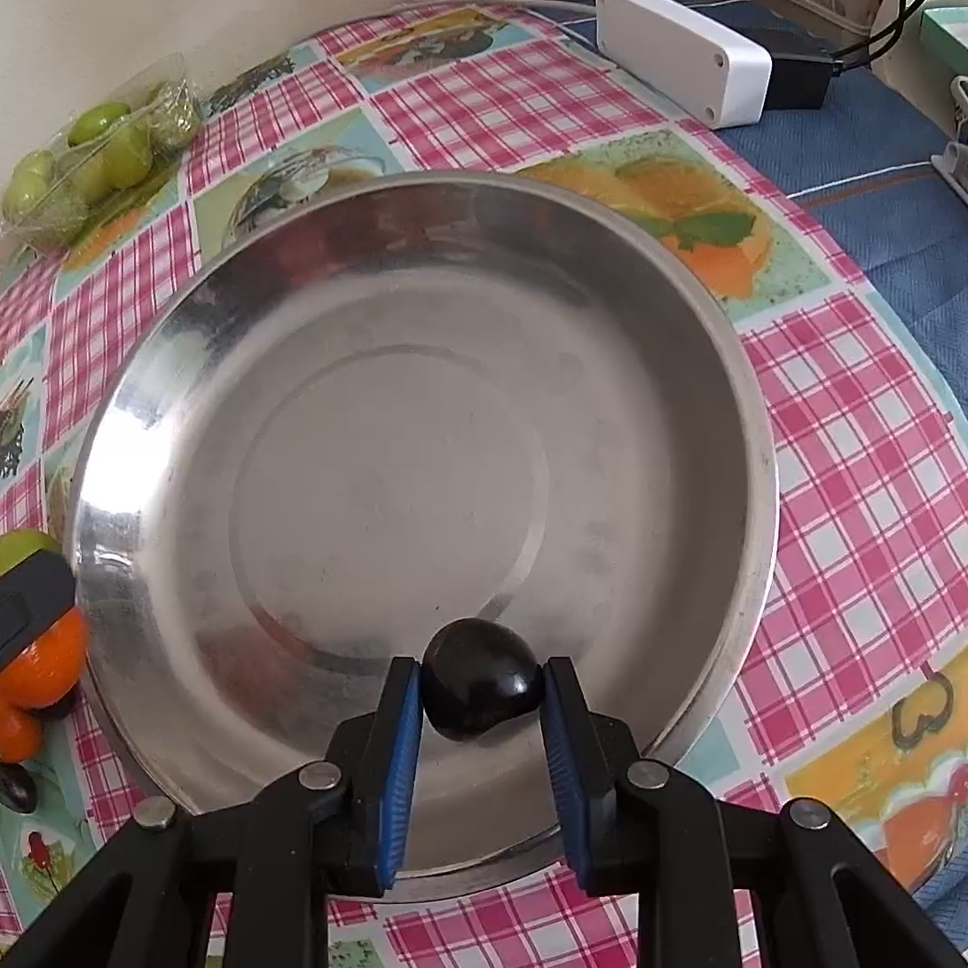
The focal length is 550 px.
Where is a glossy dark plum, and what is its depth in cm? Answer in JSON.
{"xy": [483, 690], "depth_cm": 10.9}
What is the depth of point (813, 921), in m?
0.043
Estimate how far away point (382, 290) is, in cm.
19.8
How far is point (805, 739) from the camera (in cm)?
12.9
